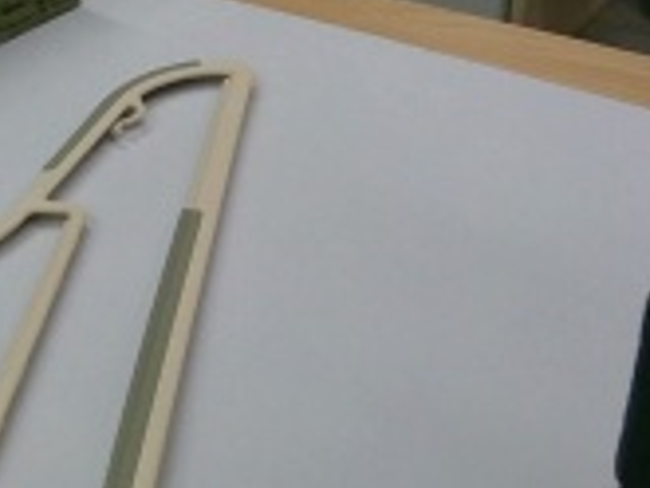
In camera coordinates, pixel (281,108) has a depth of 0.442 metres.
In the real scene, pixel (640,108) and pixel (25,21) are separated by 0.347 metres, point to point.
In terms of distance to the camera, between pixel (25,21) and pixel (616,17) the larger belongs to pixel (616,17).
